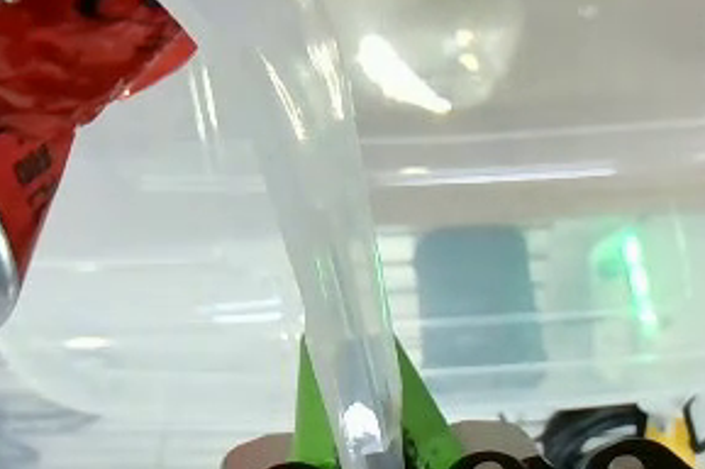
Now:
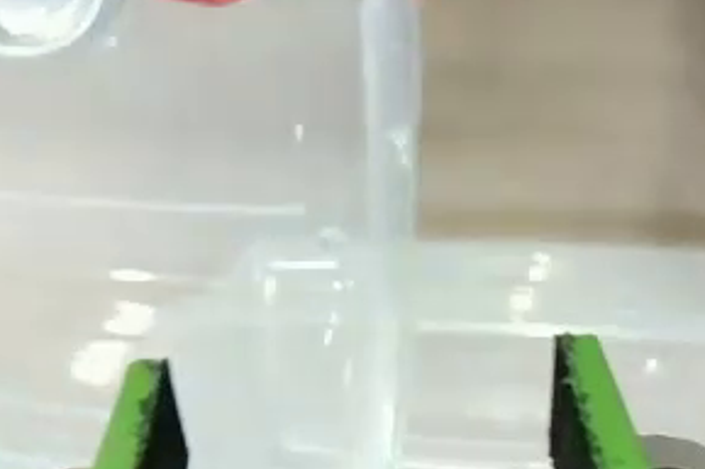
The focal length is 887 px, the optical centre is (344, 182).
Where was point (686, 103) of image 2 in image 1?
out of view
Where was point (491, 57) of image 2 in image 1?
out of view
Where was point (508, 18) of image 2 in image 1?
out of view
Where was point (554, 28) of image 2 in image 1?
out of view
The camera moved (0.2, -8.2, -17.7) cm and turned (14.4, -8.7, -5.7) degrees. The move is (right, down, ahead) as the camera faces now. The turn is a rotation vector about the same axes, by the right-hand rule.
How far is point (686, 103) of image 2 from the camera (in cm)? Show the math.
In image 1: out of view, so can't triangulate
Depth by eye: about 40.1 cm
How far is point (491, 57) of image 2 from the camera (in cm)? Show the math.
In image 1: out of view, so can't triangulate
Depth by eye: about 40.9 cm
